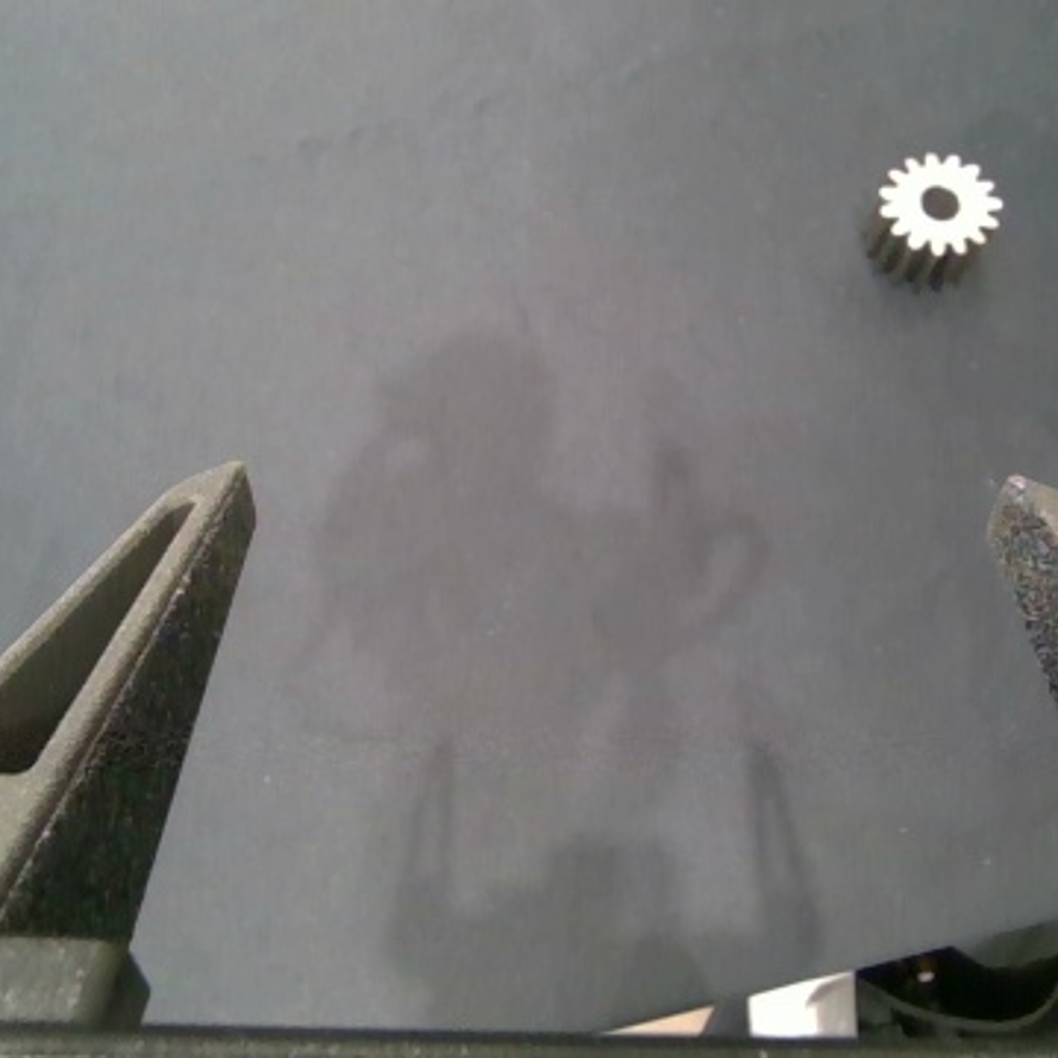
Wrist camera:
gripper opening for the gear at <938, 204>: 0.04 m
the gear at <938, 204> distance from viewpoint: 0.35 m
